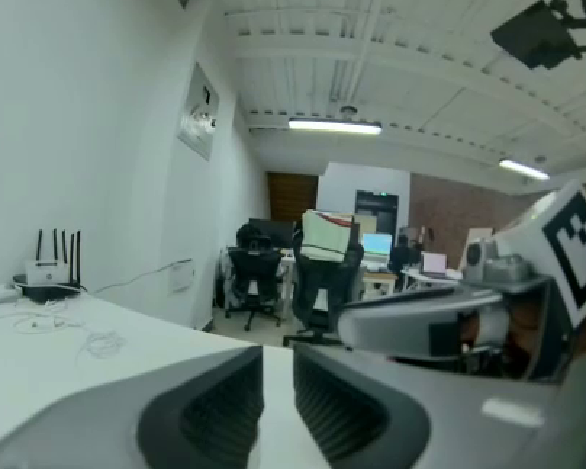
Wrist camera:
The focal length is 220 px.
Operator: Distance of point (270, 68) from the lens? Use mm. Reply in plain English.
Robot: Approximately 2154 millimeters.
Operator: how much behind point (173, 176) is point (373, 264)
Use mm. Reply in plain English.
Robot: by 1157 millimeters
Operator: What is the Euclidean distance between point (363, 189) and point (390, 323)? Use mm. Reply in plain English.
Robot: Roughly 4508 millimeters in a straight line.
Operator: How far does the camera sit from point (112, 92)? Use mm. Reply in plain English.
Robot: Close to 768 millimeters.
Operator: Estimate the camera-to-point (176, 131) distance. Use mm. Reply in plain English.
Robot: I'd say 1120 millimeters.
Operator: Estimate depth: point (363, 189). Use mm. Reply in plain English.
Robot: Close to 4306 millimeters.
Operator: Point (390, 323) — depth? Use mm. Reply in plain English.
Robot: Approximately 116 millimeters.
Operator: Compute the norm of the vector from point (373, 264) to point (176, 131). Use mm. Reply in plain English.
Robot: Around 2192 millimeters.
